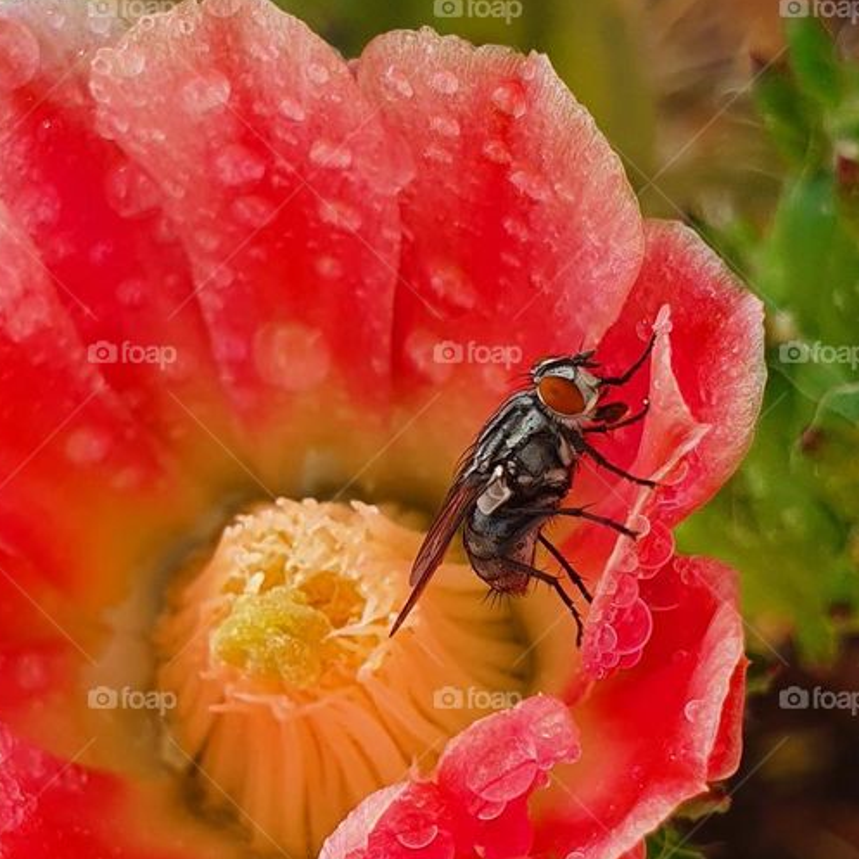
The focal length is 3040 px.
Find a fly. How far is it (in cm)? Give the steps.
Position in the image: (531, 481)
Opposite edges: (391, 635), (652, 334)
Size in pixels = √((652 - 391)² + (635 - 334)²) = 398 px
True size ≈ 1.3 cm
Depth = focal length · true size / size in pixels = 3040 · 1.3 / 398 = 9.9 cm
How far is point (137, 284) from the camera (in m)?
0.104
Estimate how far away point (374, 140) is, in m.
0.097
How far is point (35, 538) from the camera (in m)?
0.105
